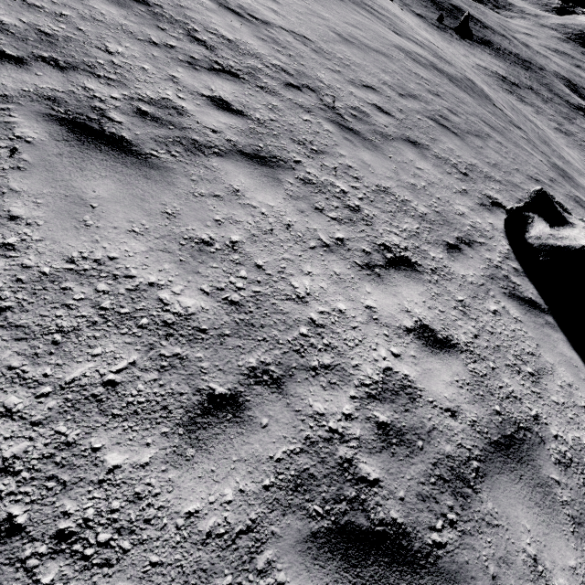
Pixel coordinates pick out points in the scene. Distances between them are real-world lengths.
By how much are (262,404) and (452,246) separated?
3.87 m

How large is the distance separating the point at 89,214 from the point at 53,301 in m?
0.82

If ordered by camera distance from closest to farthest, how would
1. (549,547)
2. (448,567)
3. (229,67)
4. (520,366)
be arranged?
(448,567)
(549,547)
(520,366)
(229,67)

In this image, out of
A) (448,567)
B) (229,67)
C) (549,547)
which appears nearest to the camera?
(448,567)

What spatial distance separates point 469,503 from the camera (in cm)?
226

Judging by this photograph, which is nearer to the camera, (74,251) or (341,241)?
(74,251)

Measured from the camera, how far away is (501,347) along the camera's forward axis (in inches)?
137

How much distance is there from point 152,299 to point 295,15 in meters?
9.83

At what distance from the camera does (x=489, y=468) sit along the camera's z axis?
2.49 meters

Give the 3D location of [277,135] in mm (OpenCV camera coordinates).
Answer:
(-221, -2292, 4277)

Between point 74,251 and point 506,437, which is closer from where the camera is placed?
point 74,251

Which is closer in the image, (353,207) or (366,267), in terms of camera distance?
(366,267)

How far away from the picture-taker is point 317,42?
753 cm

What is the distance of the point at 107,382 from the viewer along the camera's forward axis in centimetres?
179

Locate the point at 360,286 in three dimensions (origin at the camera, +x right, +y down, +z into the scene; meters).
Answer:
(0.73, -0.06, 3.15)

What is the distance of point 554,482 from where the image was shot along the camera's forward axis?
2.67 m

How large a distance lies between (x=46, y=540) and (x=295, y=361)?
1.65 meters

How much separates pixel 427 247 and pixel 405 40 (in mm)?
15242

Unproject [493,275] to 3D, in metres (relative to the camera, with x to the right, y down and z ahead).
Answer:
(3.03, -0.26, 4.42)

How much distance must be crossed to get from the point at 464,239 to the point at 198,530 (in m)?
5.05

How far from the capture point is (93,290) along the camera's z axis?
2.06 m

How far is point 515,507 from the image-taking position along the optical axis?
7.82ft

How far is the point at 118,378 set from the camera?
1825 mm
